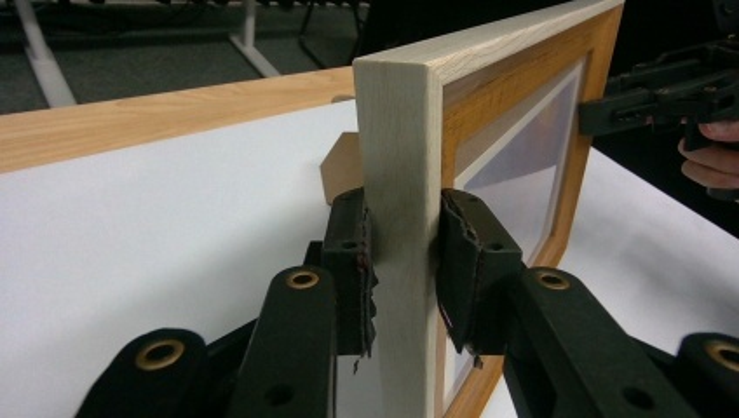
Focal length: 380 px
[request] camera-to-point (128, 30) minus camera-to-point (614, 382) (cm)?
[reply] Approx. 148.9cm.
[request] camera-to-point (307, 108) minus camera-to-point (171, 223) (cm)?
[reply] Approx. 14.3cm.
[request] camera-to-point (112, 46) minus camera-to-point (248, 302) (cm)?
[reply] Approx. 122.5cm.
[request] Depth reading at point (227, 187) (cm)?
[reply] Approx. 29.3cm.
